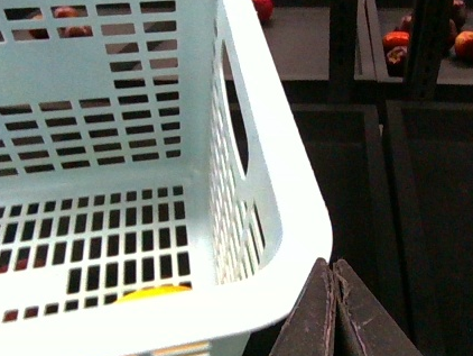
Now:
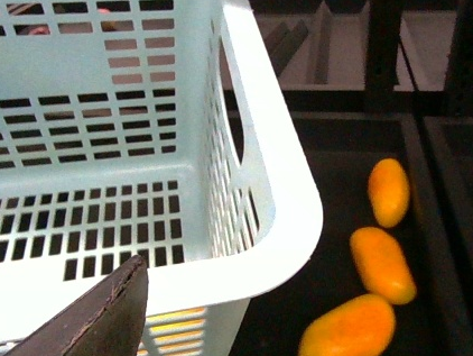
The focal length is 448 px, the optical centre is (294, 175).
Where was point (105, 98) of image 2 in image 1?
[108, 103]
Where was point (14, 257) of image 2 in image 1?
[17, 267]
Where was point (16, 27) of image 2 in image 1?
[14, 32]
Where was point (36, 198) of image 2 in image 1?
[39, 205]
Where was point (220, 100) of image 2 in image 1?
[224, 105]
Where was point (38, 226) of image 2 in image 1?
[42, 234]
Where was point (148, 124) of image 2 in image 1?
[152, 128]
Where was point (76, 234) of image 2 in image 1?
[80, 242]
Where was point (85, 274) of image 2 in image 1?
[89, 286]
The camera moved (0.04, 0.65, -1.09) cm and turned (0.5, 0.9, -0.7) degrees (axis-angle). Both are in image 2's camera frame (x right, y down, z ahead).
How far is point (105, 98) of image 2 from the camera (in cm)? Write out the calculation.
Match in image 1: (108, 103)
Lens distortion: small
With the camera's turn undone = (108, 103) rotated by (-0.5, -0.9, 0.7) degrees = (101, 104)
Shift in y = 104 - 98 = 6 px, too small to triangulate
Estimated depth ≈ 37.5 cm
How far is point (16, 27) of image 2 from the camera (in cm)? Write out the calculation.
Match in image 1: (14, 32)
Lens distortion: small
With the camera's turn undone = (14, 32) rotated by (-0.5, -0.9, 0.7) degrees = (7, 31)
Shift in x = 7 - 16 = -9 px, too small to triangulate
Estimated depth ≈ 32.6 cm
